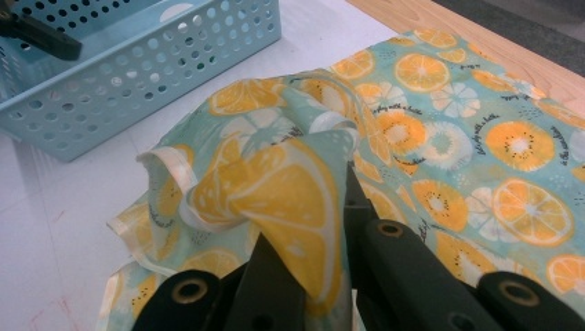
**Is the cloth at pixel [290, 193] at less than 7 inches from the camera?**
yes

**Work out which of the surface at [104, 217] and the surface at [315, 64] is closer to the camera.**
the surface at [104, 217]

**In this picture, how far from the camera is the basket at pixel [140, 76] (inches)?**
about 10.7 inches

**What distance is the surface at [524, 219] from the camera at (inches)?**
about 8.4 inches

**depth from camera for the surface at [28, 126]
Answer in inches.**
about 9.5 inches

